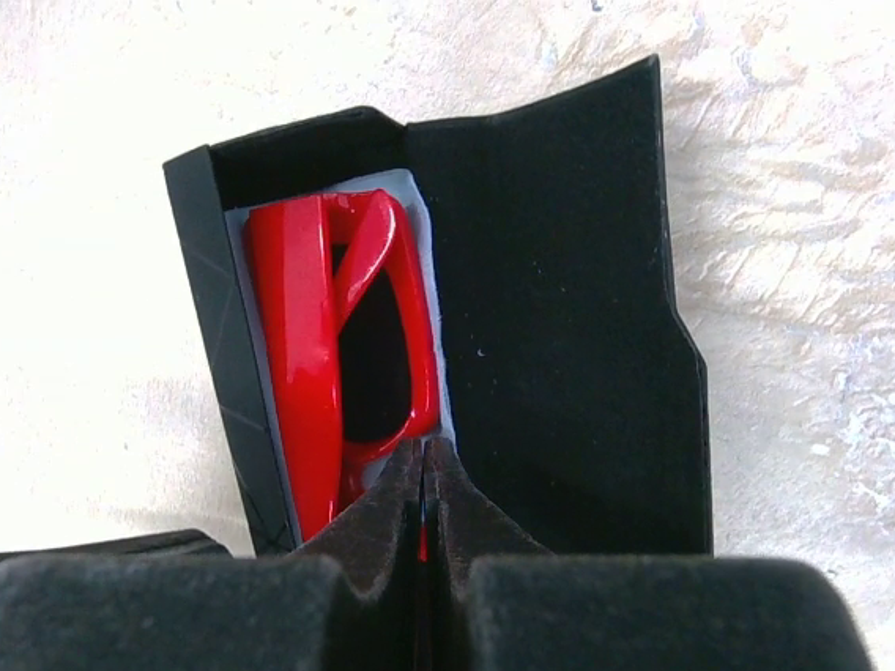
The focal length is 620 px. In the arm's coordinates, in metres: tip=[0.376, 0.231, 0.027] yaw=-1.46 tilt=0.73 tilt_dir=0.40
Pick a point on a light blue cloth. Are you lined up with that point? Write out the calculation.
Light blue cloth: at (421, 203)
Where the gripper would land if lowered straight down: (436, 435)
Error right in the picture: about -0.001 m
Error up in the picture: about 0.057 m
Picture right, in the arm's axes = (cos(yaw), sin(yaw)) = (cos(-1.46), sin(-1.46)) = (0.111, -0.994)
Picture up, in the arm's axes = (-sin(yaw), cos(yaw)) = (0.994, 0.111)
Move = error right * picture right + error up * picture up = -0.001 * (0.111, -0.994) + 0.057 * (0.994, 0.111) = (0.057, 0.007) m
Goal = tip + move = (0.376, 0.231) + (0.057, 0.007) = (0.433, 0.238) m
Distance to move = sqrt(0.057^2 + 0.007^2) = 0.057 m
Lined up (within 0.02 m)? 0.057 >= 0.02, so no
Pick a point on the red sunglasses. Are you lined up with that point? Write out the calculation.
Red sunglasses: at (308, 329)
Where the gripper would land if lowered straight down: (436, 435)
Error right in the picture: about -0.021 m
Error up in the picture: about 0.030 m
Picture right, in the arm's axes = (cos(yaw), sin(yaw)) = (cos(-1.46), sin(-1.46)) = (0.111, -0.994)
Picture up, in the arm's axes = (-sin(yaw), cos(yaw)) = (0.994, 0.111)
Move = error right * picture right + error up * picture up = -0.021 * (0.111, -0.994) + 0.030 * (0.994, 0.111) = (0.027, 0.024) m
Goal = tip + move = (0.376, 0.231) + (0.027, 0.024) = (0.403, 0.255) m
Distance to move = sqrt(0.027^2 + 0.024^2) = 0.036 m
Lined up (within 0.02 m)? 0.036 >= 0.02, so no
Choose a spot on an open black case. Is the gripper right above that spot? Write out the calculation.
Open black case: at (560, 314)
Where the gripper would land if lowered straight down: (436, 435)
Error right in the picture: about 0.031 m
Error up in the picture: about 0.033 m
Picture right, in the arm's axes = (cos(yaw), sin(yaw)) = (cos(-1.46), sin(-1.46)) = (0.111, -0.994)
Picture up, in the arm's axes = (-sin(yaw), cos(yaw)) = (0.994, 0.111)
Move = error right * picture right + error up * picture up = 0.031 * (0.111, -0.994) + 0.033 * (0.994, 0.111) = (0.036, -0.027) m
Goal = tip + move = (0.376, 0.231) + (0.036, -0.027) = (0.412, 0.204) m
Distance to move = sqrt(0.036^2 + (-0.027)^2) = 0.045 m
Lined up (within 0.02 m)? 0.045 >= 0.02, so no
